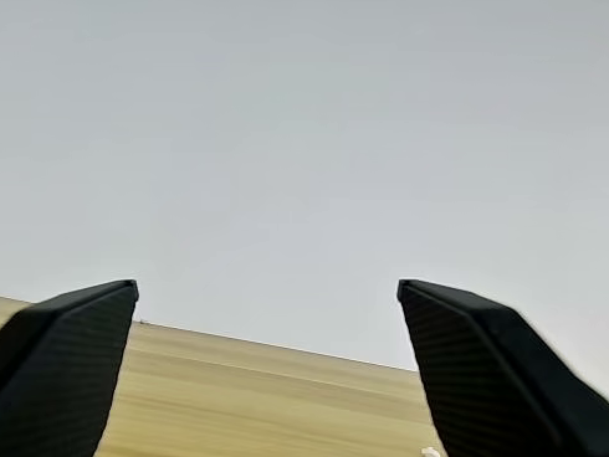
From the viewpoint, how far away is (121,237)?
612mm

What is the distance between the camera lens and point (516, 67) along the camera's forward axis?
2.073ft

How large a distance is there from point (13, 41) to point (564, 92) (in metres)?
0.874

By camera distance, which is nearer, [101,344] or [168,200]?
[101,344]

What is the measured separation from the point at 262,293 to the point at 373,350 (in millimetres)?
224

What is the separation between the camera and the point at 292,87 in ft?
2.005

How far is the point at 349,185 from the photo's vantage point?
629 millimetres

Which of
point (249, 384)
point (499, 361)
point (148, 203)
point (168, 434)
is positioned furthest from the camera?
point (148, 203)

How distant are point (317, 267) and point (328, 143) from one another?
0.665 feet

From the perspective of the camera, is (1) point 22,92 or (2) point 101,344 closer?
(2) point 101,344

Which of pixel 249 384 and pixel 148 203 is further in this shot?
pixel 148 203

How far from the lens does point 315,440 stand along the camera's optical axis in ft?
1.186

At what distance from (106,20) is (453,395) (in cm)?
71.3

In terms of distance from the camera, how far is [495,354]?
0.064 metres

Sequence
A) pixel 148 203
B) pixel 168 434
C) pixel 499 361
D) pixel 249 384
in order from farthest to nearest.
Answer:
pixel 148 203 > pixel 249 384 > pixel 168 434 > pixel 499 361

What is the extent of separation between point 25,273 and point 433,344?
2.369 feet

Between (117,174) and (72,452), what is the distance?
0.617 metres

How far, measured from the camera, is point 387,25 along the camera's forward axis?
61.6cm

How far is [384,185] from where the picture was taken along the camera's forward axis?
2.085 feet

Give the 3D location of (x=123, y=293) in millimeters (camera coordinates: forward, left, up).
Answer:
(89, 45, -16)

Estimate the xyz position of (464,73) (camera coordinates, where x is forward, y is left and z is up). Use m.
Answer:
(0.627, -0.244, 0.238)

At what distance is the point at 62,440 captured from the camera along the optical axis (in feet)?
0.208

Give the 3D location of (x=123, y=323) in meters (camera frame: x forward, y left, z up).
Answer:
(0.091, 0.046, -0.024)
